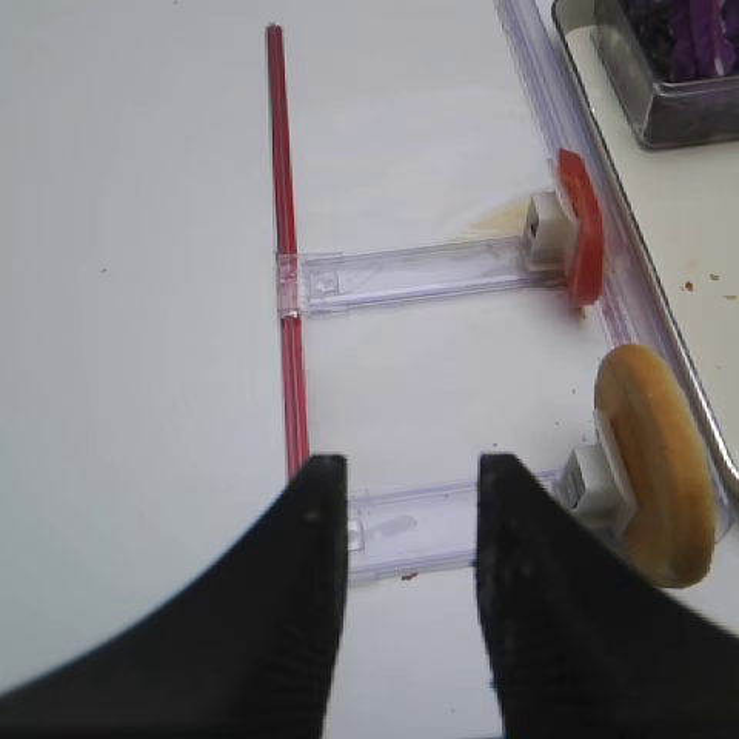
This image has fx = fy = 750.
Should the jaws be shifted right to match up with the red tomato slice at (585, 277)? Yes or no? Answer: yes
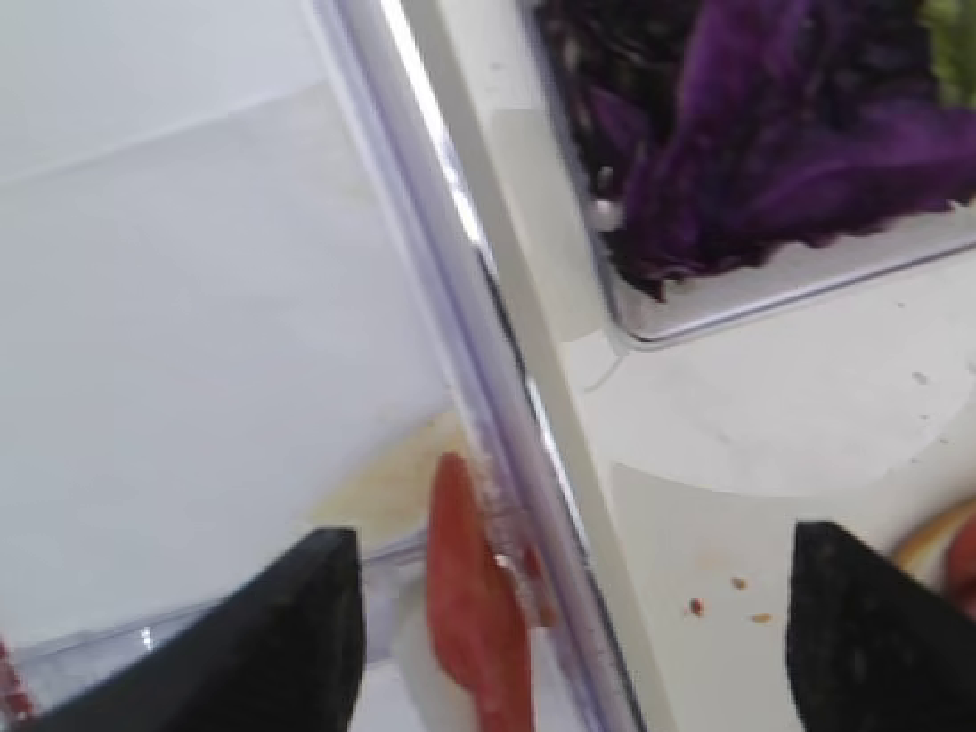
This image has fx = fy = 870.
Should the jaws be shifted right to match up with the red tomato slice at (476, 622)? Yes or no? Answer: no
